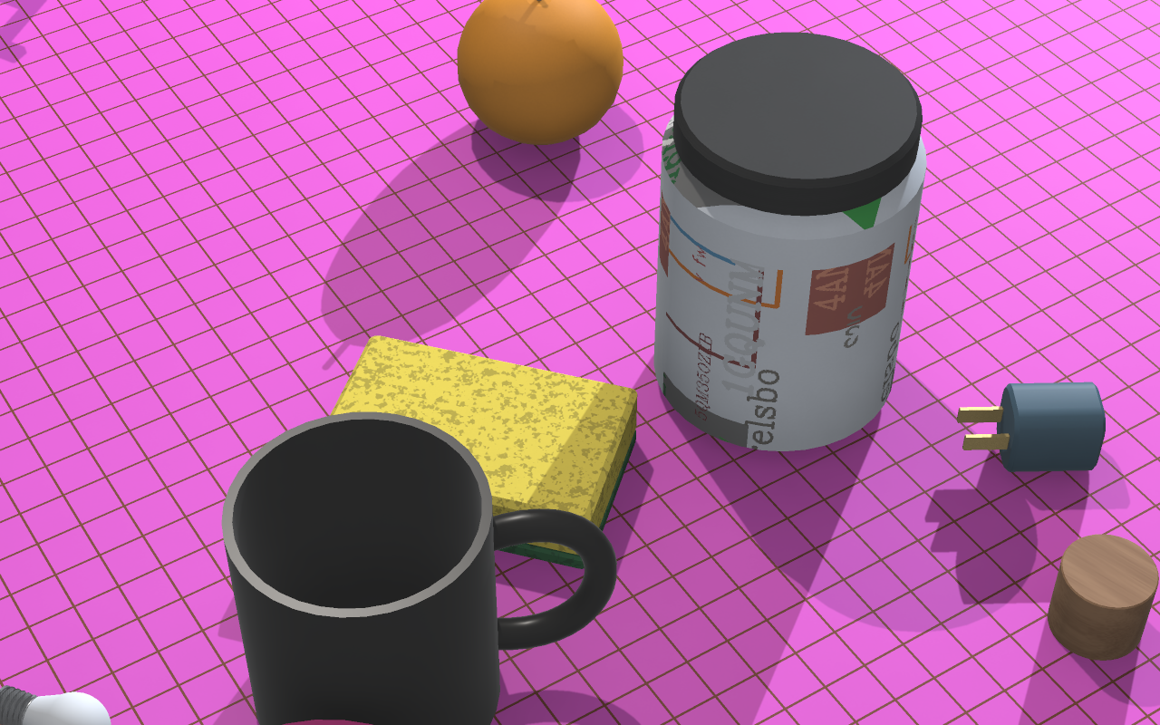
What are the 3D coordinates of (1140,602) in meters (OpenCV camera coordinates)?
(0.173, 0.074, 0.640)

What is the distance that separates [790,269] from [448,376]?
0.426 ft

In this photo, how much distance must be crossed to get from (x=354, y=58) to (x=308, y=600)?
0.976ft

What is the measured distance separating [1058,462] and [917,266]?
114 mm

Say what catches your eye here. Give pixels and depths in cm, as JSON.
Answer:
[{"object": "jar", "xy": [786, 238], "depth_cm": 64.3}, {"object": "charger", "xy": [1042, 427], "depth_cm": 69.4}]

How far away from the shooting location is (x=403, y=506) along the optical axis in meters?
0.641

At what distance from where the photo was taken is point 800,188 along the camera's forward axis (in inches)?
24.92

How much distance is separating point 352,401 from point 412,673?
0.459 feet

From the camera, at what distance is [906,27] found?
35.19 inches

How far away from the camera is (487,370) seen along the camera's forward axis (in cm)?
71.2

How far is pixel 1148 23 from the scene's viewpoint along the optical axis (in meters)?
0.896

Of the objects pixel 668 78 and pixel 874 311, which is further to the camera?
pixel 668 78

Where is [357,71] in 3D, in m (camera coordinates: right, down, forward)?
(-0.093, -0.122, 0.872)

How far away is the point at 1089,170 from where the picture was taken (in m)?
0.827

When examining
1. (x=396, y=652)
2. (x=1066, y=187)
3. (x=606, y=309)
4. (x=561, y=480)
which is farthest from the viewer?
(x=1066, y=187)

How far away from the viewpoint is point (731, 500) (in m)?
0.705

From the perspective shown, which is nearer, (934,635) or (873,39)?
(934,635)

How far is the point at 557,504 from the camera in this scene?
2.197ft
